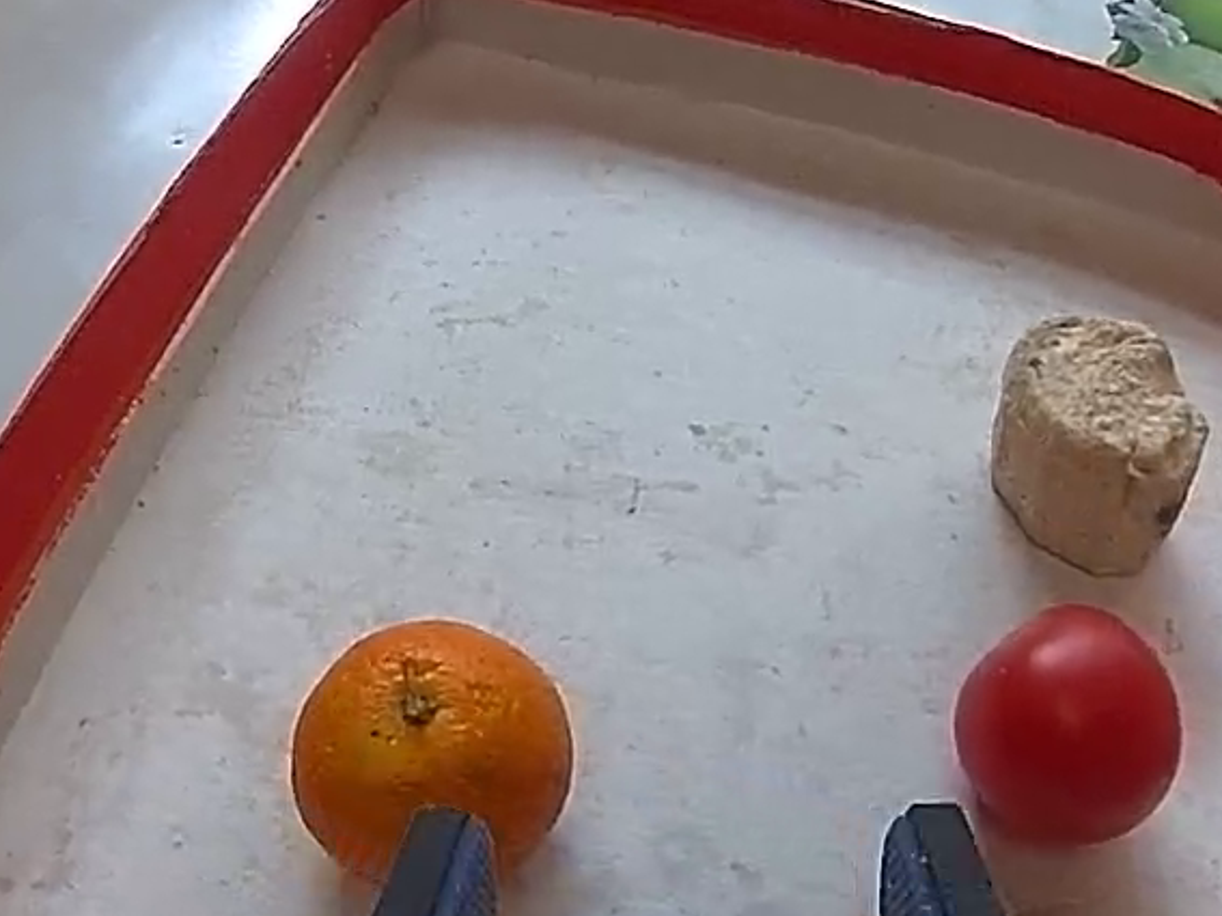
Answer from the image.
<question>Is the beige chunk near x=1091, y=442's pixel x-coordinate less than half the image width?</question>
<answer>no</answer>
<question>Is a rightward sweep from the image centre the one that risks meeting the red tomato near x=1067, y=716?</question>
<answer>yes</answer>
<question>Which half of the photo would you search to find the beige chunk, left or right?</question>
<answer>right</answer>
